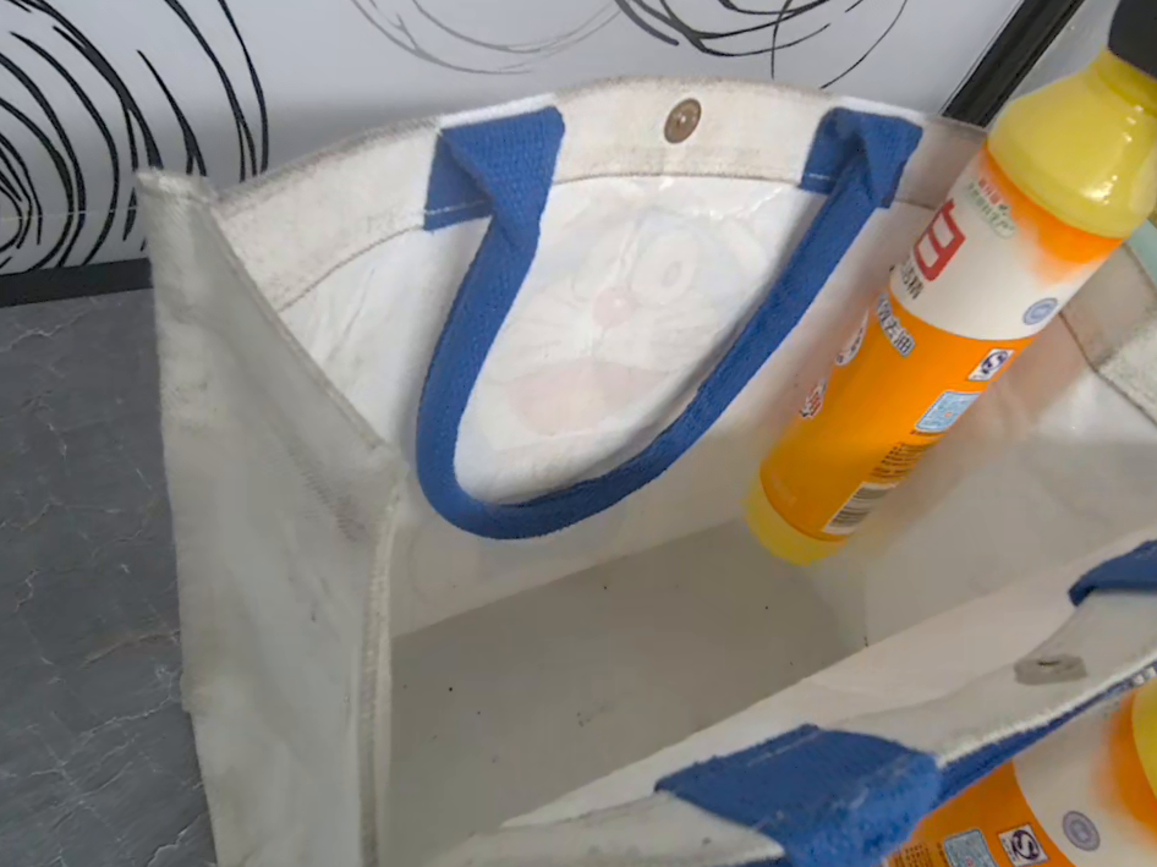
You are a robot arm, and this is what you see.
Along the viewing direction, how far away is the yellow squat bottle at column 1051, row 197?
245 mm

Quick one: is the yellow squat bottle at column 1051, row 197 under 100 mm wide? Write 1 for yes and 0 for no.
1

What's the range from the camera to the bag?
371 mm

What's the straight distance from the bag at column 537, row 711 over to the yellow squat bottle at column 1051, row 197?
272 mm

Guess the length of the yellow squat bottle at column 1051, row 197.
234 mm

